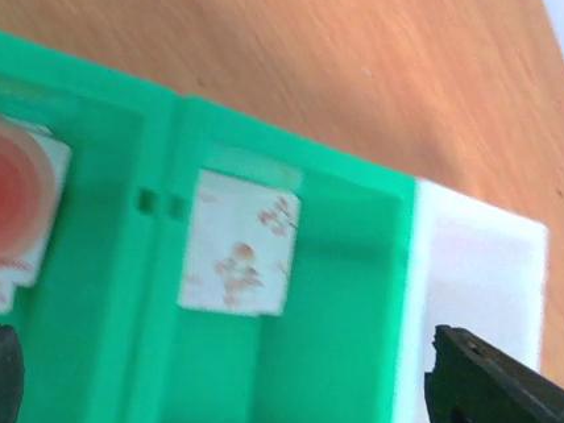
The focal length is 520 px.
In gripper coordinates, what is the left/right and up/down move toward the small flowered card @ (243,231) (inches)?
Move 0.3 in to the right and 2.3 in down.
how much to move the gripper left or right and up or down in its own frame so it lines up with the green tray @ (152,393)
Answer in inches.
Aligning the claw with the green tray @ (152,393) in the gripper's own frame takes 0.8 in to the left and 1.9 in down.
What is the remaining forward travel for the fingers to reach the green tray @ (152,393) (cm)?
Something like 3.3 cm.
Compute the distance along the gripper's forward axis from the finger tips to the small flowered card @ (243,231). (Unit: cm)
About 13.4 cm, forward only.
